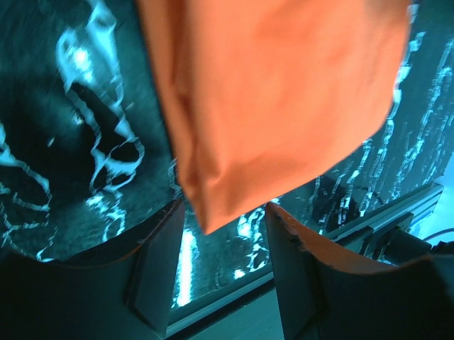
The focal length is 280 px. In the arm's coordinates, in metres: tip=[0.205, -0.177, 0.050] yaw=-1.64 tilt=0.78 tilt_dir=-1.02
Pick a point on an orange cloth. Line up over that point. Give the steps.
Orange cloth: at (274, 88)
Where the gripper would land: (206, 196)
Error right in the image ≈ 0.044 m
Error up in the image ≈ 0.058 m
Image right, in the arm's axes = (cos(yaw), sin(yaw)) = (cos(-1.64), sin(-1.64)) = (-0.069, -0.998)
Image up, in the arm's axes = (-sin(yaw), cos(yaw)) = (0.998, -0.069)
Move = error right * image right + error up * image up = 0.044 * (-0.069, -0.998) + 0.058 * (0.998, -0.069) = (0.055, -0.048) m
Target = tip + move = (0.205, -0.177) + (0.055, -0.048) = (0.260, -0.225) m
Distance to move = sqrt(0.055^2 + (-0.048)^2) = 0.073 m
Lined up before the move (within 0.02 m)? 0.073 >= 0.02, so no
